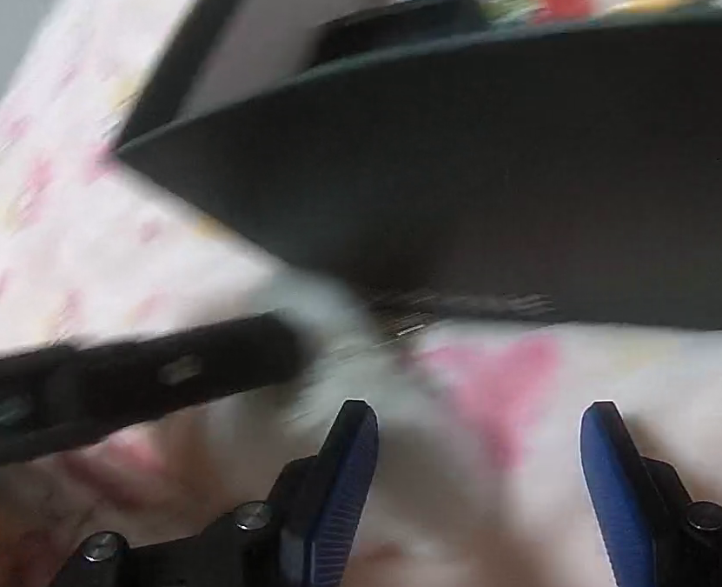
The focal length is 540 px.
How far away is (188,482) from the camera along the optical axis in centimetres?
19.2

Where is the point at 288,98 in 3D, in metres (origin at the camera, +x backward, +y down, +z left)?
(-0.079, -0.030, 0.012)

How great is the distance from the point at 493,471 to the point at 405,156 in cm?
8.2

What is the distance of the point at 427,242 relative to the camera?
0.11 metres

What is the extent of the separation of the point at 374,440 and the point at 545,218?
0.07 meters

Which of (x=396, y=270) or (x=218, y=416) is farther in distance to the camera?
(x=218, y=416)

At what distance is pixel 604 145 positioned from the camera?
0.07 metres

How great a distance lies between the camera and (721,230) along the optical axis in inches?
2.92

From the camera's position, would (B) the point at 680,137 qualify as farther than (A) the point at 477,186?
No

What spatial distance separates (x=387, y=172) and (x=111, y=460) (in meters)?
0.18

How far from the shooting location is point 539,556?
0.11 m

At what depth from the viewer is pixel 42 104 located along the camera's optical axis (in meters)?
0.49

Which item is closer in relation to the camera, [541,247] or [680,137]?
[680,137]

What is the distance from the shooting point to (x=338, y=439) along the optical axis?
108mm

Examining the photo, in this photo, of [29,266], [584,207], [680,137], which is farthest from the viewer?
[29,266]

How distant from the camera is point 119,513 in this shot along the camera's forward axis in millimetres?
168

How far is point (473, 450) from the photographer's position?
0.13 m

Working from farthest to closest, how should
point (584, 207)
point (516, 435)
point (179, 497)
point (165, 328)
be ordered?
point (165, 328)
point (179, 497)
point (516, 435)
point (584, 207)

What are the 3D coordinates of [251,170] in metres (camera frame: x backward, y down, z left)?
(-0.105, -0.024, 0.023)

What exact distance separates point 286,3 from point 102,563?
15.9 cm

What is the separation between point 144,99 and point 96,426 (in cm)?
7.6

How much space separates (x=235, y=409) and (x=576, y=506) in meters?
0.12

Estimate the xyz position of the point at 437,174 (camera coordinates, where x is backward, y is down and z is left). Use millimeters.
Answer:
(-88, -20, -13)
